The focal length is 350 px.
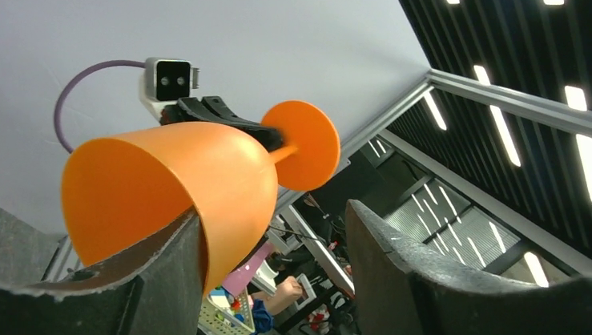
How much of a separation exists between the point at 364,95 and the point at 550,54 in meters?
1.828

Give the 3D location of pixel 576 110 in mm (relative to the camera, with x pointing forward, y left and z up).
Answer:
(572, -459, 94)

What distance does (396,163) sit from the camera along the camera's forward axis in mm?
5111

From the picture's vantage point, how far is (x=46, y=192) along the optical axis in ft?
2.389

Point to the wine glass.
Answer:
[183, 170]

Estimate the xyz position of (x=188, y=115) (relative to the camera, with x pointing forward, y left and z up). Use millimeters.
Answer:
(316, 99, 48)

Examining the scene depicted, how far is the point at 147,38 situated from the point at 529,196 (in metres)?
3.683

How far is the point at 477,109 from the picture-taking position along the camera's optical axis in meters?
3.111

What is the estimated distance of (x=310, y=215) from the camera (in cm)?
114.1

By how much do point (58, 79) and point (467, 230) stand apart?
168.30 inches

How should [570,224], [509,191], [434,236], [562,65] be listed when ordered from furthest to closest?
[434,236], [509,191], [570,224], [562,65]

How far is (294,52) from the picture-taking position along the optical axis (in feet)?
2.518

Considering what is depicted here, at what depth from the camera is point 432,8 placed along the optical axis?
2687 millimetres

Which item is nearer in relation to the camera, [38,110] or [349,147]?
[38,110]

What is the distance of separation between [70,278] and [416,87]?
0.916 m

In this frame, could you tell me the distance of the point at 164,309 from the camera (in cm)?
7.8

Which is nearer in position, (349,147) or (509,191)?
(349,147)

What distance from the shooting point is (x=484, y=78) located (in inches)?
105.10
